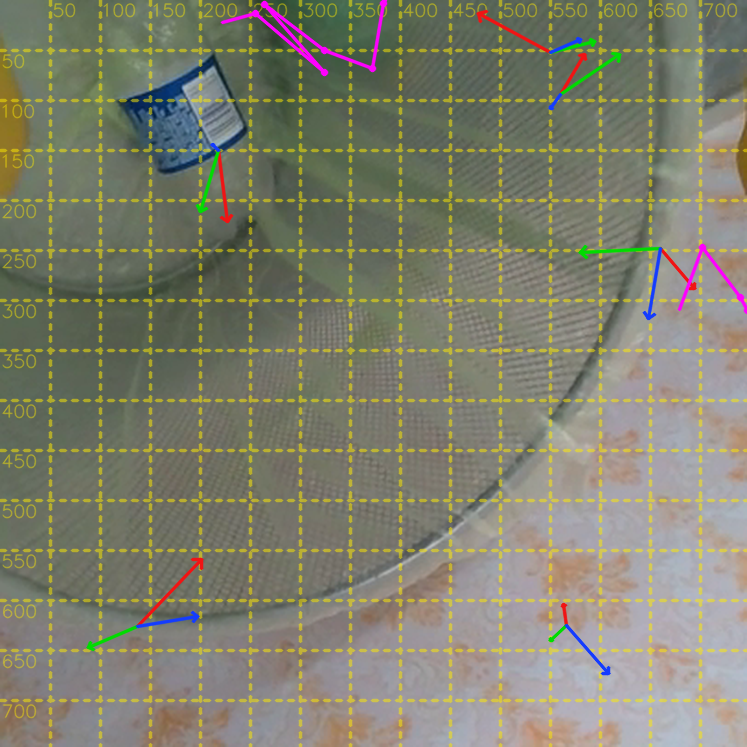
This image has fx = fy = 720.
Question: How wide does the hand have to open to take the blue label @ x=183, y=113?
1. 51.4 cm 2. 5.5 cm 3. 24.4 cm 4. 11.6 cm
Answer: 2

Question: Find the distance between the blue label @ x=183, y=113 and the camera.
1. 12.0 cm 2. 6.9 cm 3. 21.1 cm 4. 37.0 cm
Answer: 4

